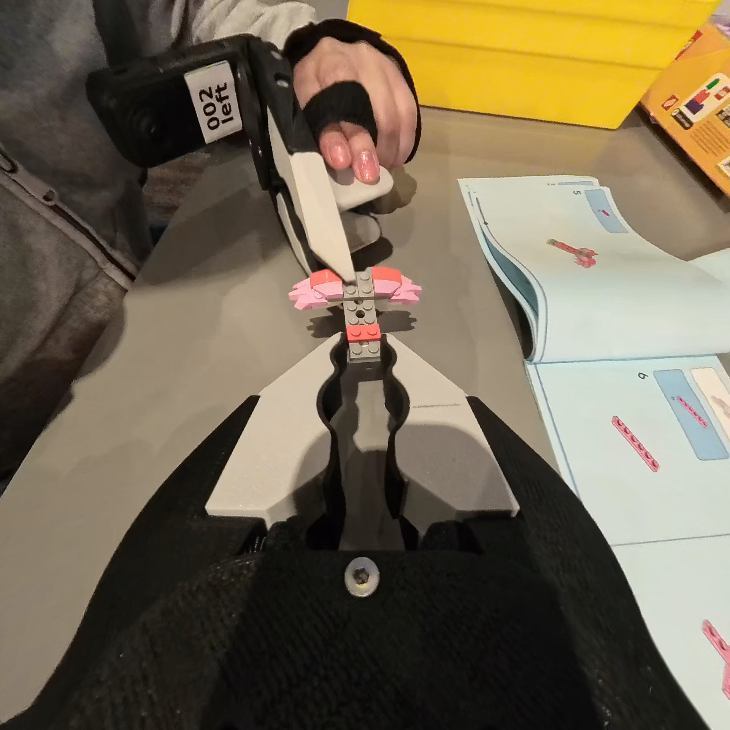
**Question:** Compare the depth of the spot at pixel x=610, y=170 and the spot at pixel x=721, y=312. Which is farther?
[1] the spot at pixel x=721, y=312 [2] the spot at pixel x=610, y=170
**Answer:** 2

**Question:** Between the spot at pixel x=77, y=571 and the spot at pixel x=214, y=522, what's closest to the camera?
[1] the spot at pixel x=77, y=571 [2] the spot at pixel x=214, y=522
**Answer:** 2

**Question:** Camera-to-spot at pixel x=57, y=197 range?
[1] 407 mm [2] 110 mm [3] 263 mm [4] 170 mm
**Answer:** 4

